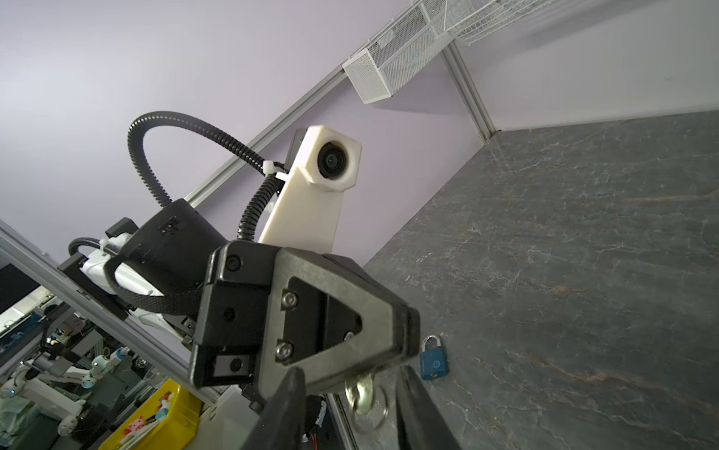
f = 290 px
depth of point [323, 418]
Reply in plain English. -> The camera is separated from point [323, 418] by 0.471 m.
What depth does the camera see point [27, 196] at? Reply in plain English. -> Point [27, 196] sits 0.537 m from the camera.
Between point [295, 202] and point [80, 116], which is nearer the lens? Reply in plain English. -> Depth-wise, of point [80, 116] and point [295, 202], the nearer is point [295, 202].
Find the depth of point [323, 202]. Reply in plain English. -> The distance between the lens and point [323, 202] is 0.178 m.
